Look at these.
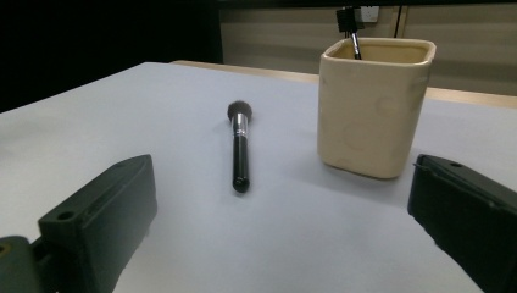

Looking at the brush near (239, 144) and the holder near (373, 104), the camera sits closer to the holder.
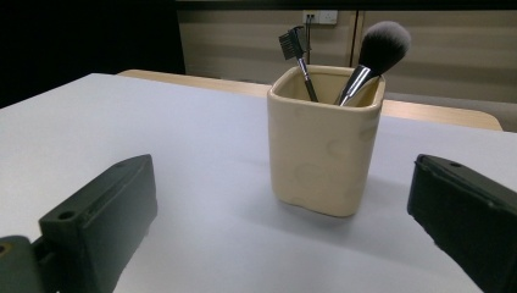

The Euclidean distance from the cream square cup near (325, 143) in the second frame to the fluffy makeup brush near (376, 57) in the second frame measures 8 centimetres.
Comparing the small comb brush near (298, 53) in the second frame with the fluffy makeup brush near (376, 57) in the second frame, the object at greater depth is the small comb brush.
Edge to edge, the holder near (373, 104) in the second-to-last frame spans 8 centimetres.
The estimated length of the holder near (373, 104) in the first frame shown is 13 centimetres.
